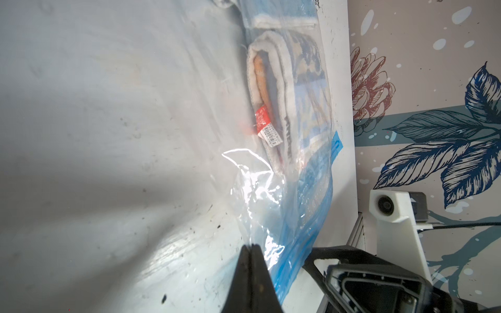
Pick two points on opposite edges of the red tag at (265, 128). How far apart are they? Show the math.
Actual size: about 3.7 cm
Edges: (257, 110), (274, 146)
Apparent size = sqrt((274 - 257)^2 + (146 - 110)^2) = 40 px
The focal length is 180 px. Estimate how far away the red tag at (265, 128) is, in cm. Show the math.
Depth = focal length * actual size / apparent size = 180 * 3.7 / 40 = 16.6 cm
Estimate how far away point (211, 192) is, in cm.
12.4
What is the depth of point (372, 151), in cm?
57.4
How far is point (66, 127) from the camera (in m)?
0.070
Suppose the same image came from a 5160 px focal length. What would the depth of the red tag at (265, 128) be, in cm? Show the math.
Depth = focal length * actual size / apparent size = 5160 * 3.7 / 40 = 477.3 cm
